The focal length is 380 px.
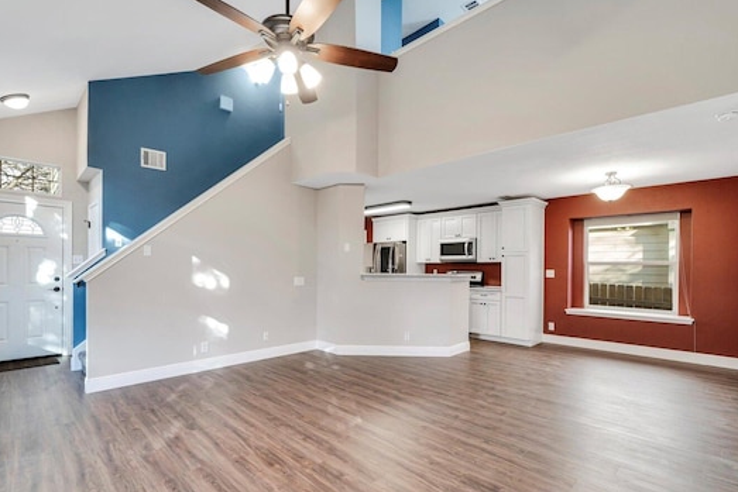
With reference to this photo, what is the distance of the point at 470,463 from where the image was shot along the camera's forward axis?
246 cm

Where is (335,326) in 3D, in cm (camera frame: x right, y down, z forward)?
(-51, 120, 557)

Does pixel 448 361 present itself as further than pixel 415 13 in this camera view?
No

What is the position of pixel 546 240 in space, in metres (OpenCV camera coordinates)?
(3.03, -0.07, 6.65)

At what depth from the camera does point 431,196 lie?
6383 mm

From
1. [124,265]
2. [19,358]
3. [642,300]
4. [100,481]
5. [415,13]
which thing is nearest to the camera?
[100,481]

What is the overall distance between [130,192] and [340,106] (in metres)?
3.14

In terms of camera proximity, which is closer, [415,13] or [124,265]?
[124,265]

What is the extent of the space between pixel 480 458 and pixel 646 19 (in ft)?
11.4

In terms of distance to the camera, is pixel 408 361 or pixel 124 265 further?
pixel 408 361

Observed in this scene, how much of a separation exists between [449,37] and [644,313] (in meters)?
4.80

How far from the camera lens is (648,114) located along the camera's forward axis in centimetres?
305

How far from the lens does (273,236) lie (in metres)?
5.29

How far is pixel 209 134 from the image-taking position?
6271 mm

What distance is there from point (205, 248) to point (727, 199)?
6.60 meters

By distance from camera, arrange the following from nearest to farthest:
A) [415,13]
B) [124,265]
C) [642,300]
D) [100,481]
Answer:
[100,481] < [124,265] < [642,300] < [415,13]

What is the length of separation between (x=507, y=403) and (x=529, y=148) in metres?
2.47

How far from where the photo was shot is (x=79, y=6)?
320cm

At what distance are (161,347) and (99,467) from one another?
1.96 metres

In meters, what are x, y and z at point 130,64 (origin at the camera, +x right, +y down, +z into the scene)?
(-3.02, -2.28, 4.86)

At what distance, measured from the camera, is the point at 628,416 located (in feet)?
10.8

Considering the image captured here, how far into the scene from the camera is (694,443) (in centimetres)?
280

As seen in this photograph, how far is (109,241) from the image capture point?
501 cm
